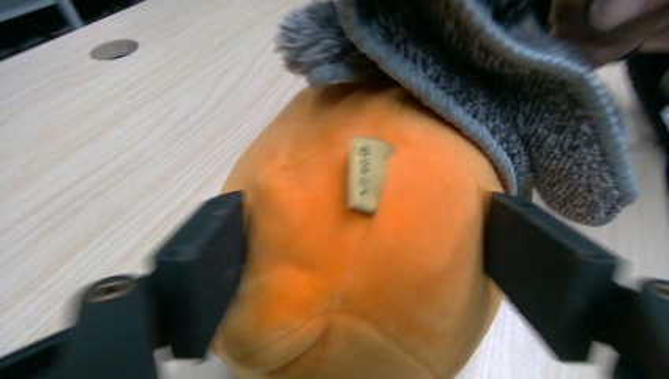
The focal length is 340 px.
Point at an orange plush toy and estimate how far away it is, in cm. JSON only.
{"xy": [368, 176], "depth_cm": 8.2}
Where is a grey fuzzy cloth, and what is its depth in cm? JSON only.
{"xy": [467, 51], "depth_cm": 9.8}
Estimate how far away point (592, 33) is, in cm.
15.5
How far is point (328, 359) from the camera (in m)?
0.08
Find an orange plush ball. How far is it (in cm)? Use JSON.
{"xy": [365, 302], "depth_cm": 7.7}
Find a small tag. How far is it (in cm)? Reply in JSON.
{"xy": [370, 150], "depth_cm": 8.5}
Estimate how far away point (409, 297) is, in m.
0.08
